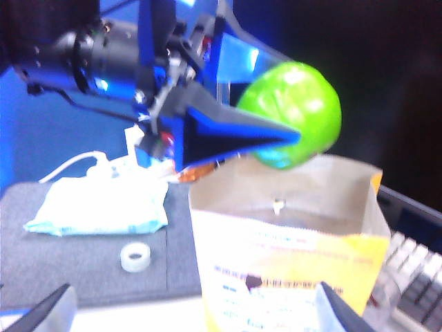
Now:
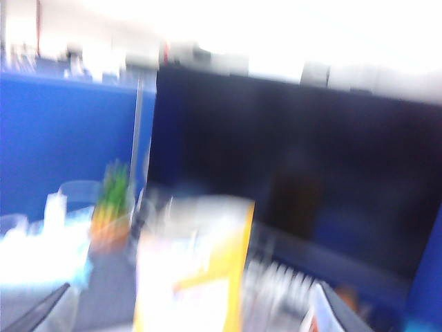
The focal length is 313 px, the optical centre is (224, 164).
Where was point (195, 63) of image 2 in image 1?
out of view
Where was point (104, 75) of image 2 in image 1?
out of view
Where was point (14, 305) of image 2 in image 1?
[85, 259]
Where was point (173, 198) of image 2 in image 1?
hidden
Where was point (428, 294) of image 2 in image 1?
out of view
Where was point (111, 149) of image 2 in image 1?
hidden
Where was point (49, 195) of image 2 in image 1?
[126, 130]
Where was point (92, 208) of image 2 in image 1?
hidden
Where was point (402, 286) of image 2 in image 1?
out of view
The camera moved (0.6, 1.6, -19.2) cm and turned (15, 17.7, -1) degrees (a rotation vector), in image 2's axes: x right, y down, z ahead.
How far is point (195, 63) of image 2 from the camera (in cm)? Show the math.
Match in image 1: out of view, so can't triangulate
Depth ≈ 67.9 cm
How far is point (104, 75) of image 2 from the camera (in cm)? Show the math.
Match in image 1: out of view, so can't triangulate
Depth ≈ 90.9 cm
